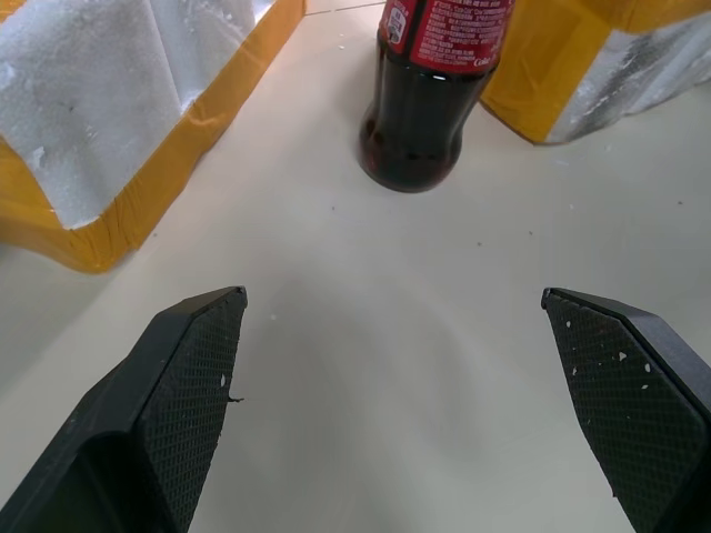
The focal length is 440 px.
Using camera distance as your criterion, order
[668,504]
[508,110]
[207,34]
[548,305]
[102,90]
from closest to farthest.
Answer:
[668,504] < [548,305] < [102,90] < [207,34] < [508,110]

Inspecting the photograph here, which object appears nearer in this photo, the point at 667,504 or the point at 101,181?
the point at 667,504

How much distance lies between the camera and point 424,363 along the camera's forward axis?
0.184 m

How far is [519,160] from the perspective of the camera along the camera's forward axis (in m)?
0.252

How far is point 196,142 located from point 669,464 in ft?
0.707

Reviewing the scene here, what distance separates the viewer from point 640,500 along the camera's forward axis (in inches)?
2.69

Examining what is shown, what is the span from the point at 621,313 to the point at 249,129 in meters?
0.209

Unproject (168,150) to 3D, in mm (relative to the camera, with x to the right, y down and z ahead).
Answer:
(-83, -53, 193)

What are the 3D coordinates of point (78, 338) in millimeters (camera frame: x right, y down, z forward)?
(-111, 28, 173)

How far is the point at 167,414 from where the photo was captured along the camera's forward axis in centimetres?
6.3

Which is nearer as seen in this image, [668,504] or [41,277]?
[668,504]

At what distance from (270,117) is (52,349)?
156 mm

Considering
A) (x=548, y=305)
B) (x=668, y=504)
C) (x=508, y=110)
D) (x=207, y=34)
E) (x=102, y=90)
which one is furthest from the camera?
(x=508, y=110)

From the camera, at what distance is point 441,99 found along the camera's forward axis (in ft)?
0.612

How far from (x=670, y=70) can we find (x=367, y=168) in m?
0.187

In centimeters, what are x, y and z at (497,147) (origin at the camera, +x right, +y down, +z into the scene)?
(8.3, -7.2, 25.6)

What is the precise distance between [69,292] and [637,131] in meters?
0.330

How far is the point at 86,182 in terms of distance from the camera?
15.3 centimetres

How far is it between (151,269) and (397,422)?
123mm

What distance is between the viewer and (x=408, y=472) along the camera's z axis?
0.531 ft

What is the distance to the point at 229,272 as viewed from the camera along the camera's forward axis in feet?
0.640

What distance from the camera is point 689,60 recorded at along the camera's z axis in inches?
9.87

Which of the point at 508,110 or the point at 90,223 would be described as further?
the point at 508,110
